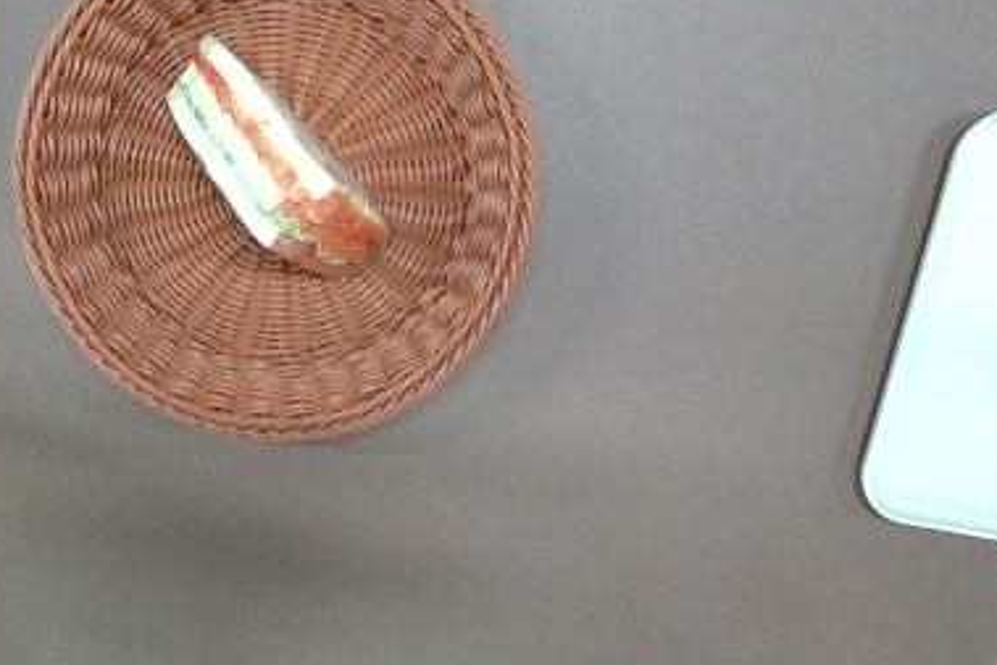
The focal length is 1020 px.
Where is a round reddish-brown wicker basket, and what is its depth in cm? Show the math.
Location: (235, 343)
Endpoints: (17, 176), (535, 176)
Apparent span = 535 - 17 = 518 px
True span ≈ 28.8 cm
Depth = focal length × true span / apparent span = 1020 × 28.8 / 518 = 56.7 cm
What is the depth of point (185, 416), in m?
0.589
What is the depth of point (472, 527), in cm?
66.4
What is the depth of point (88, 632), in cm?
67.5
